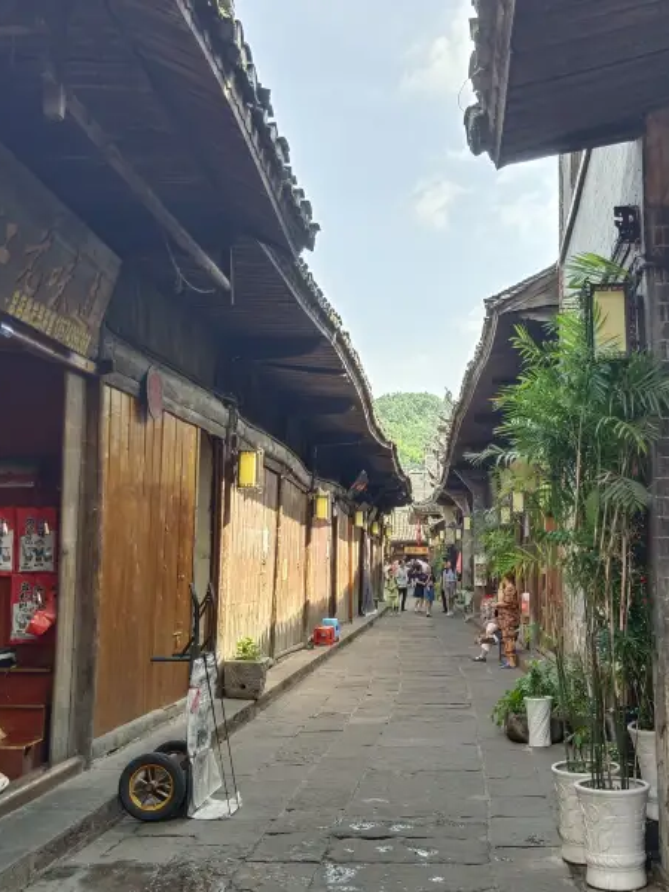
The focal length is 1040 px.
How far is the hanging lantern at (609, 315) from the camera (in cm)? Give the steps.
Edges: (607, 284), (611, 355)
True span ≈ 39.8 cm
Span in pixels = √((611 − 607)² + (355 − 284)²) = 71 px
Depth = focal length × true span / span in pixels = 1040 × 39.8 / 71 = 583.0 cm
